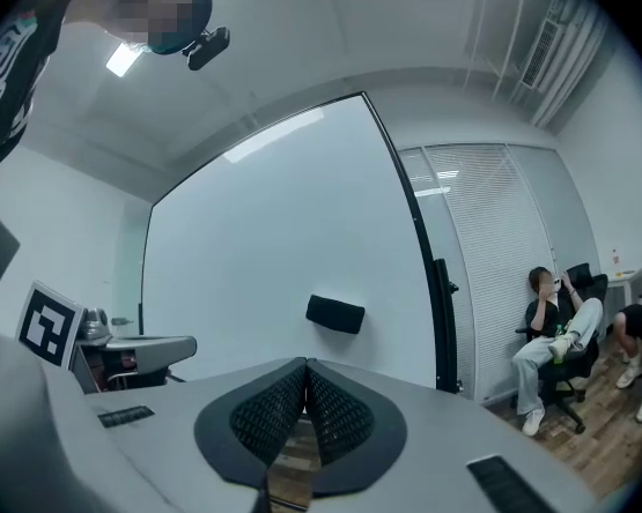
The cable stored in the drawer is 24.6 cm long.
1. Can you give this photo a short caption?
Gripper facing a large whiteboard
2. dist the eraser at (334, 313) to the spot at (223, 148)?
Just about 277 cm.
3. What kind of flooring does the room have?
Wood-look planks
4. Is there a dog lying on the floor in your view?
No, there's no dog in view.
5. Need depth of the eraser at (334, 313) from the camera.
Approximately 30 cm.
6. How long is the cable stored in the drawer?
24.6 cm
